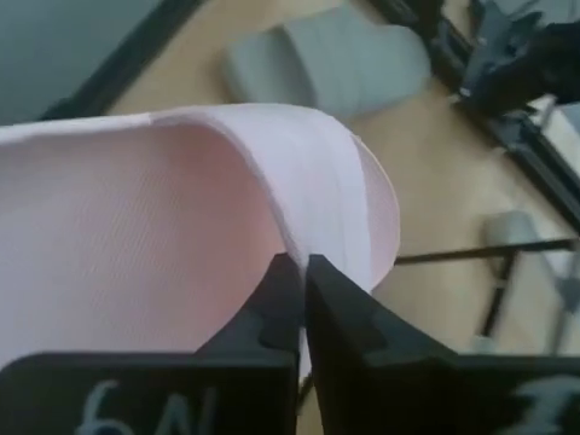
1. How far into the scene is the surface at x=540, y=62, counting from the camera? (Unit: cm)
Roughly 46.7 cm
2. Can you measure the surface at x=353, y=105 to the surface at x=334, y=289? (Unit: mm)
Roughly 311 mm
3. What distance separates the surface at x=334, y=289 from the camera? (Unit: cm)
Roughly 8.3 cm
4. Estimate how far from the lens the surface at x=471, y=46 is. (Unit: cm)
Roughly 52.9 cm
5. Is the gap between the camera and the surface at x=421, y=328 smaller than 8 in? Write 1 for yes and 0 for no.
0
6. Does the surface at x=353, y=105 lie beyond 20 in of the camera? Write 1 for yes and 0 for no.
0
